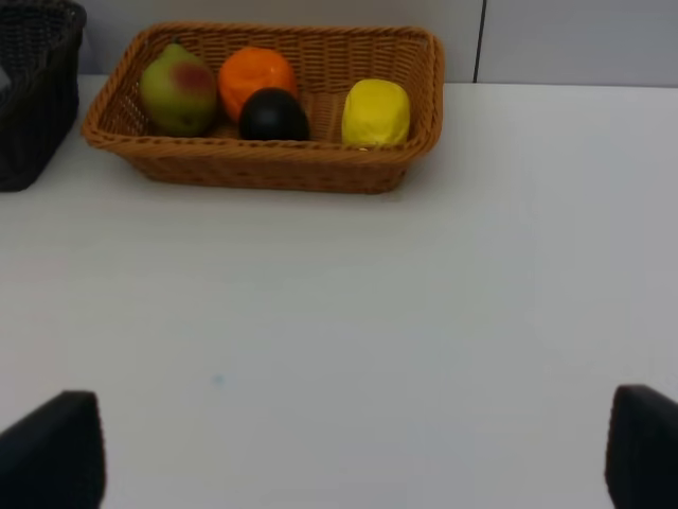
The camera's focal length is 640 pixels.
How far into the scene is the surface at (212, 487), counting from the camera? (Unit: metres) around 0.383 m
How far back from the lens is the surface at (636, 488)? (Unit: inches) around 4.3 in
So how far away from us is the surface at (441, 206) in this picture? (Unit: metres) around 0.538 m
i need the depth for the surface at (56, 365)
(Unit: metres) around 0.449 m
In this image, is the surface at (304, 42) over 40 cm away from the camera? yes
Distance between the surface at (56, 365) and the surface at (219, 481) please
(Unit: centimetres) around 15.2 cm
